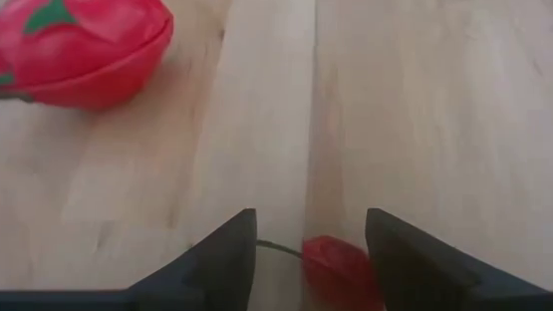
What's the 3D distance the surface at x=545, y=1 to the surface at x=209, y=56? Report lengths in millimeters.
184 millimeters

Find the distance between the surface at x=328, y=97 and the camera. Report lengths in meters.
0.145 meters

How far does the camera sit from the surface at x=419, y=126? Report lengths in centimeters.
13.6 centimeters

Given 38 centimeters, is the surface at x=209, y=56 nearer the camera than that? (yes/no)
yes

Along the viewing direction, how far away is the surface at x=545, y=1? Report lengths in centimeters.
17.3 centimeters

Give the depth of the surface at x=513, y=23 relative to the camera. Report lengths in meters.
0.165 meters

